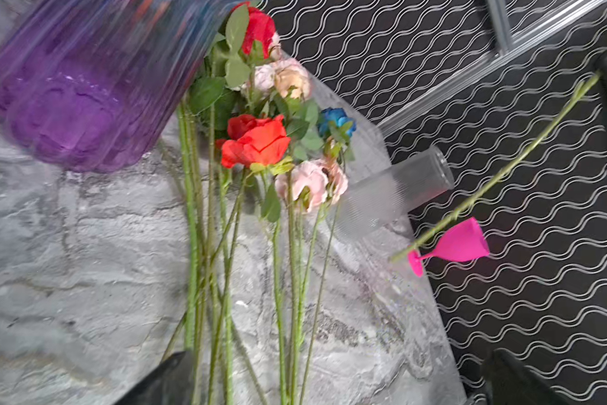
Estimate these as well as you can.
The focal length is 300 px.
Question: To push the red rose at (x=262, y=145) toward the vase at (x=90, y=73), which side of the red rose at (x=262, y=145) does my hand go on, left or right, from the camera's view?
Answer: right

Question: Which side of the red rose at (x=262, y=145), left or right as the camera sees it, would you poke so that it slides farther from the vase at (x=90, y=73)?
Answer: left

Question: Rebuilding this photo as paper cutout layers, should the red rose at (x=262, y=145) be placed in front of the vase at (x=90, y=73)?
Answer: no

